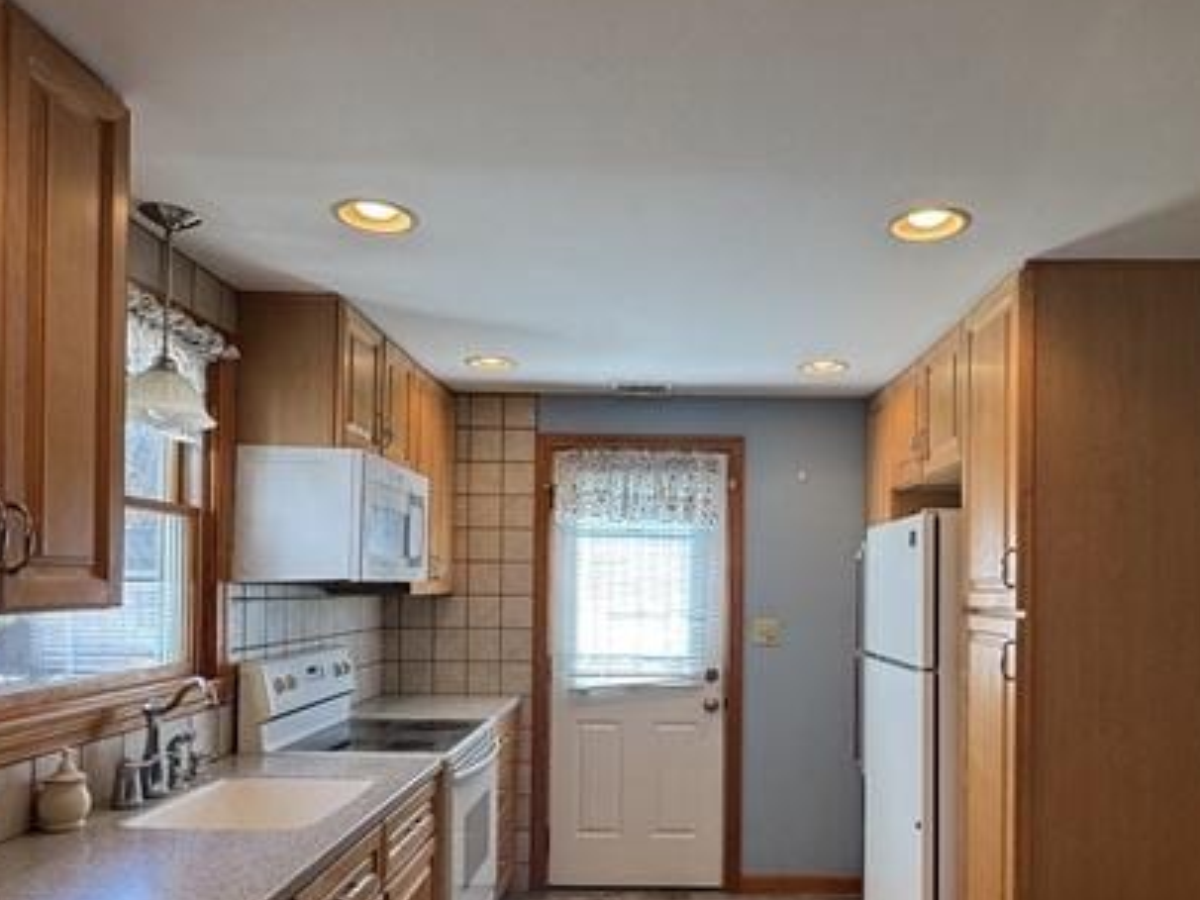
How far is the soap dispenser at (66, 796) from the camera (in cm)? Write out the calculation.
Endpoints: (63, 750), (63, 833)
Real size ≈ 16.9 cm
Apparent size = 833 − 750 = 83 px
Focal length ≈ 890 px
Depth = focal length × real size ÷ apparent size = 890 × 16.9 ÷ 83 = 181.2 cm
